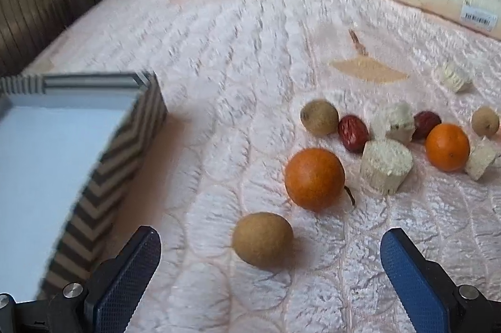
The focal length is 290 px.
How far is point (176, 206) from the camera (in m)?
0.157
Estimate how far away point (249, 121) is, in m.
0.203
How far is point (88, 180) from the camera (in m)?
0.122
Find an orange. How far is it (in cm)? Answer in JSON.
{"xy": [448, 148], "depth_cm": 16.0}
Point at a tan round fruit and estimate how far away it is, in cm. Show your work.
Position in the image: (262, 238)
Edges: (234, 231), (290, 247)
Span in the image = sqrt((290 - 234)**2 + (247 - 231)**2) = 58 px
Physical span ~ 2.7 cm
Distance = focal length * physical span / span in the image = 290 * 2.7 / 58 = 13.5 cm
